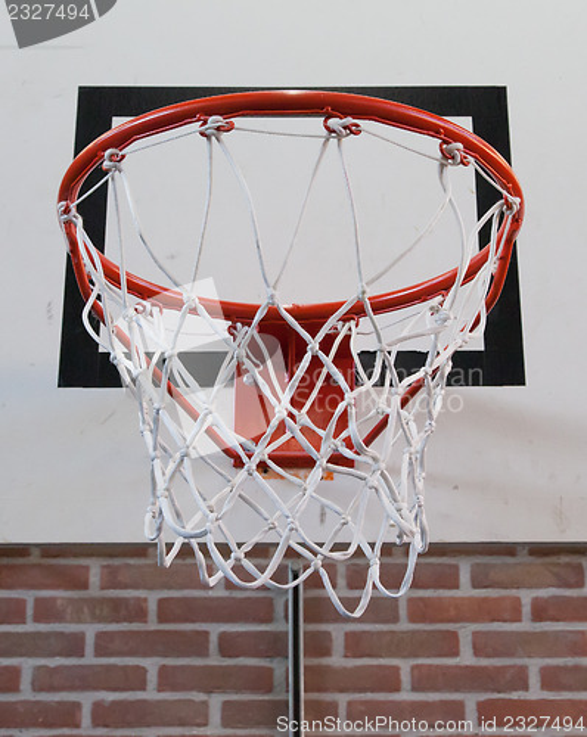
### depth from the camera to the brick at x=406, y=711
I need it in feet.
~7.3 feet.

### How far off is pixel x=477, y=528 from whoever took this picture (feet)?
~7.2 feet.

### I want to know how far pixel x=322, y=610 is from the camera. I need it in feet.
~7.5 feet.

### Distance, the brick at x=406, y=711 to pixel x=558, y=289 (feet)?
~2.7 feet.

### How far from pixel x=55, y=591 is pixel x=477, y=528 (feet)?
~2.6 feet.

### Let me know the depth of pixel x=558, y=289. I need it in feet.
~7.4 feet.

